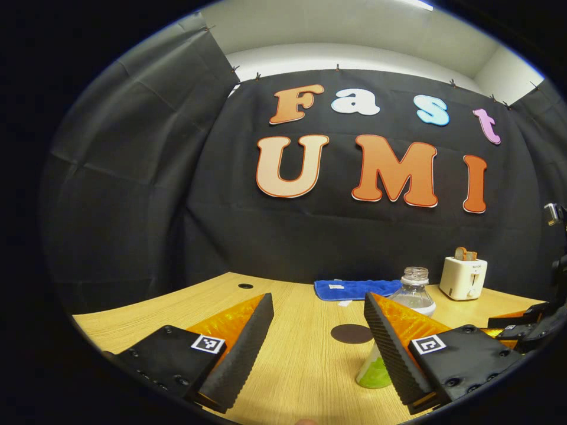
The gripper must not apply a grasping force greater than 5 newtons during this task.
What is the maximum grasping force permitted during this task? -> The maximum permitted grasping force is 5 newtons.
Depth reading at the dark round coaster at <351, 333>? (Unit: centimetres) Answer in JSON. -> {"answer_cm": 32.9}
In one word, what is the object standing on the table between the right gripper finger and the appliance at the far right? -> Bottle
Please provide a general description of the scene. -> A two-fingered gripper extends over a light wooden table that holds several items, including a folded blue cloth. Black fabric hangs behind the table, and large colourful letters are mounted on it. The view is a wide-angle one with dark, curved edges.
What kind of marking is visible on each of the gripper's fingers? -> Each finger bears a square black-and-white fiducial marker.
